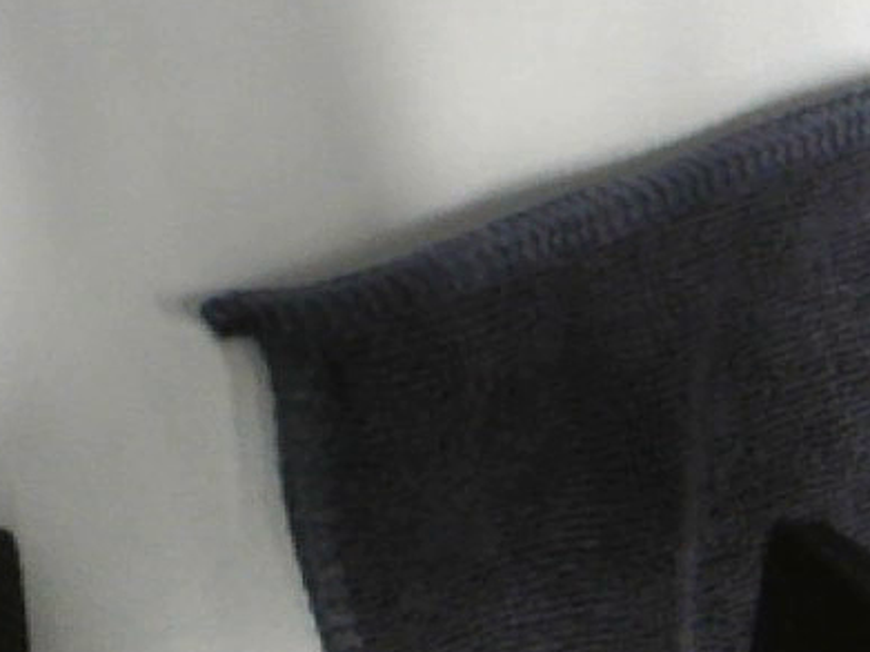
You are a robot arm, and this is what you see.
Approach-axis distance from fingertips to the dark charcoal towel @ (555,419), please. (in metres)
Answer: 0.021 metres
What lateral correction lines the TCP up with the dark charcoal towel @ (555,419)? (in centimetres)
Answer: right by 2.1 centimetres
